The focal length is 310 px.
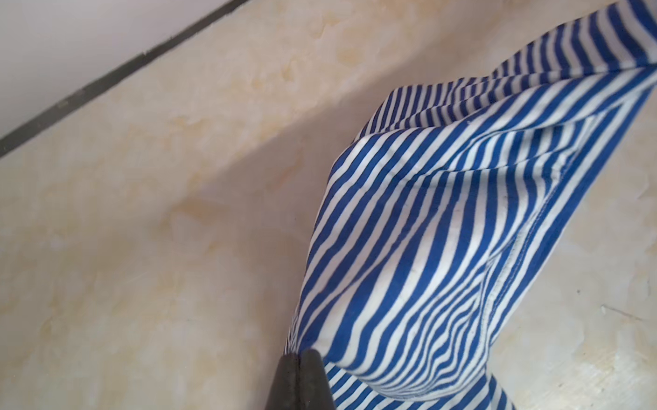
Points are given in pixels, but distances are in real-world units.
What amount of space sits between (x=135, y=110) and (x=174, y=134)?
63mm

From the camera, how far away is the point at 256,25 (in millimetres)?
381

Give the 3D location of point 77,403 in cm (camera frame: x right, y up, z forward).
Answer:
(-23.7, -17.4, 27.1)

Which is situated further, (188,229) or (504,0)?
(504,0)

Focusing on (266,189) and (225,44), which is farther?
(225,44)

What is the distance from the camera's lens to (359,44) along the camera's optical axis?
37.1cm

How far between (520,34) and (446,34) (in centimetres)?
7.7

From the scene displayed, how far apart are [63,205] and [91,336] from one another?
0.142m

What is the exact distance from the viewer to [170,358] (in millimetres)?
282

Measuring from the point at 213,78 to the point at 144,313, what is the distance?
25.7 centimetres

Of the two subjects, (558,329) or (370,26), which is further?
(370,26)

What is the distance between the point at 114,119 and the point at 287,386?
394 millimetres

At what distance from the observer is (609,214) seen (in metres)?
0.316

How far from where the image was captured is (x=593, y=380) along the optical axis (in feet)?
0.923

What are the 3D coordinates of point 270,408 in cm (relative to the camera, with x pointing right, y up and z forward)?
(-1.3, -4.3, 7.0)

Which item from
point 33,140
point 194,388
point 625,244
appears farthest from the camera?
point 33,140

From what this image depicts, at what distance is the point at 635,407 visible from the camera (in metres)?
0.276

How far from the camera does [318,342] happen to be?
135 mm

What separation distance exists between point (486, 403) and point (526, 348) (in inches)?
2.43

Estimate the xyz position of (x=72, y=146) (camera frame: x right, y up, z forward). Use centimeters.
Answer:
(-30.7, 6.5, 34.0)

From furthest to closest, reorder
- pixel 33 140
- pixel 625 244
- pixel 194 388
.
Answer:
pixel 33 140 → pixel 625 244 → pixel 194 388

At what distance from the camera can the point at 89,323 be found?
0.950 ft

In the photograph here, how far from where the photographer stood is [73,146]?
1.117 feet
